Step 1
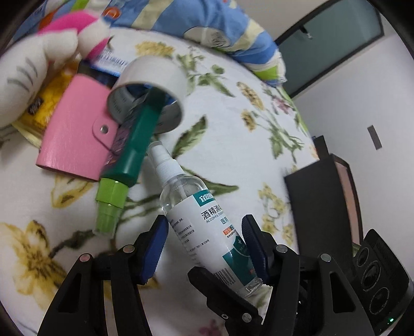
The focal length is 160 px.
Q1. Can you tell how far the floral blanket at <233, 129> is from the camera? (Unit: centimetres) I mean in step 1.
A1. About 25.3 centimeters.

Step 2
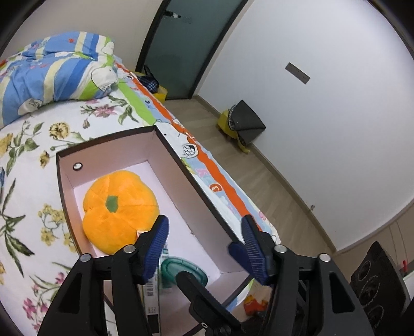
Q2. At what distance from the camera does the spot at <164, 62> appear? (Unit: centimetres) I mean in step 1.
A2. About 11.8 centimeters.

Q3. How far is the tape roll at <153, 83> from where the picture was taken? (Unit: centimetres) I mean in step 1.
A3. About 11.0 centimeters.

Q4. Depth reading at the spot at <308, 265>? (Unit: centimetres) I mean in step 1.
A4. About 6.3 centimeters.

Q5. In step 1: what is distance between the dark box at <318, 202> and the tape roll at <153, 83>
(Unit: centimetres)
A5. About 29.2 centimeters.

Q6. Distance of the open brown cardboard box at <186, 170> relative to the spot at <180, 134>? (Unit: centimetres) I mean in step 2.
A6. About 29.0 centimeters.

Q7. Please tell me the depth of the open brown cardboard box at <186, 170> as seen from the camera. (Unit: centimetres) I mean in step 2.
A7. About 26.7 centimeters.

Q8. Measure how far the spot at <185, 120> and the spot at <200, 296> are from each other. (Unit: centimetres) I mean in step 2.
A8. About 162.2 centimeters.

